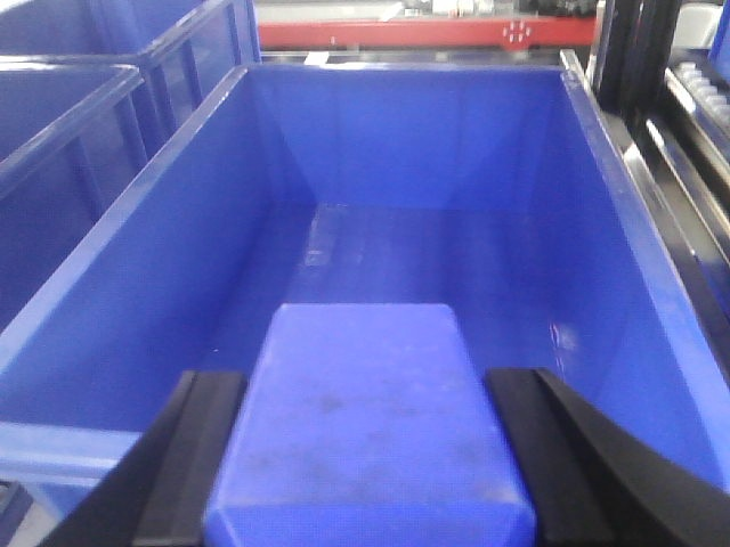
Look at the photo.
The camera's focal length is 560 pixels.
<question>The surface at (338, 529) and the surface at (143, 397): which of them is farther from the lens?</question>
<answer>the surface at (143, 397)</answer>
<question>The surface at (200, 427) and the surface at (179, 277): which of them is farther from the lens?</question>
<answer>the surface at (179, 277)</answer>
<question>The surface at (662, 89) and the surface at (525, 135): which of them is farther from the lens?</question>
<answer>the surface at (662, 89)</answer>
